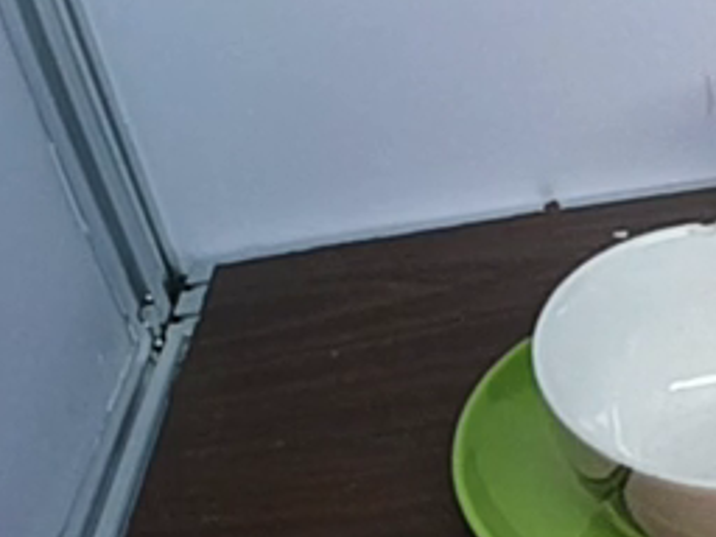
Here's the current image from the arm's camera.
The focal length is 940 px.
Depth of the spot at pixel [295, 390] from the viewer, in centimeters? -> 38.4 centimeters.
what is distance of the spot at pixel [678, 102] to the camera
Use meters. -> 0.460 meters.
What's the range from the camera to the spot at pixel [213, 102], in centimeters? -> 48.1 centimeters.
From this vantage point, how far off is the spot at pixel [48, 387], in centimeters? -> 40.5 centimeters.
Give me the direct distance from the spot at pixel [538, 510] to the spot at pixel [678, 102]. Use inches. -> 10.4 inches.
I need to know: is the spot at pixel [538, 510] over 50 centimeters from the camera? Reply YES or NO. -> NO.
